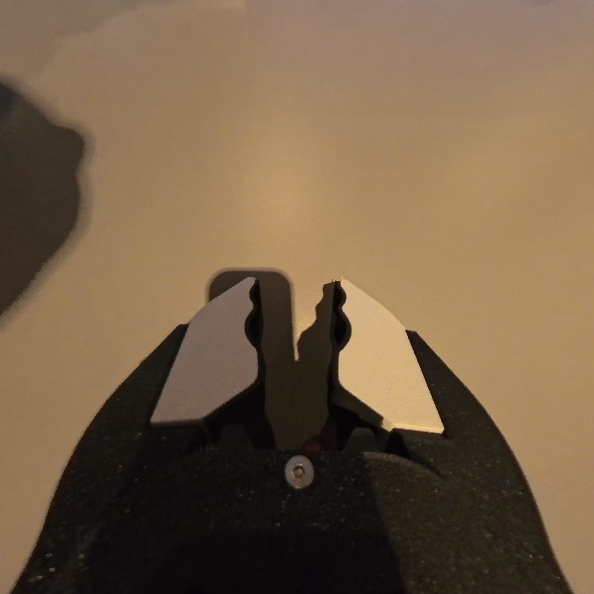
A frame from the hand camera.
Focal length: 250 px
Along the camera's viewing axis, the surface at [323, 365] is 140mm out.
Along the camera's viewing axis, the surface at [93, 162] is 160mm out.
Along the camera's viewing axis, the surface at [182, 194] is 158mm out.
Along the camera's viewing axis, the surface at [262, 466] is 51mm out.
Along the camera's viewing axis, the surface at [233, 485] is 48mm out.
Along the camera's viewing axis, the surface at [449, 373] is 77mm out.
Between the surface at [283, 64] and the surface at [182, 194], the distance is 125mm.
